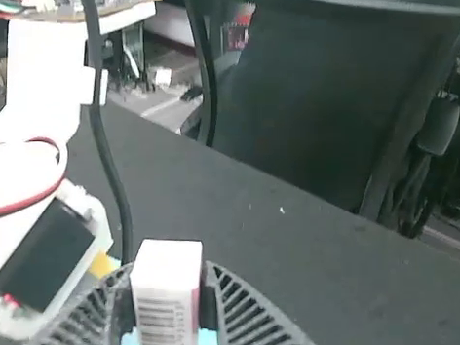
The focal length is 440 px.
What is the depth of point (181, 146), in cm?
58.3
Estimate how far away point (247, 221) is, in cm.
48.2
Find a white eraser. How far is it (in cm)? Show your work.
Location: (169, 335)
Edge pixels: (138, 332), (197, 333)
Span in pixels = √((197 - 138)² + (333 - 332)²) = 59 px
True span ≈ 1.7 cm
Distance from the camera = focal length · true span / span in pixels = 440 · 1.7 / 59 = 12.7 cm
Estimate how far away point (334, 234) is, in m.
0.474
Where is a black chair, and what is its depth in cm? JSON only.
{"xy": [326, 77], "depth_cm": 61.9}
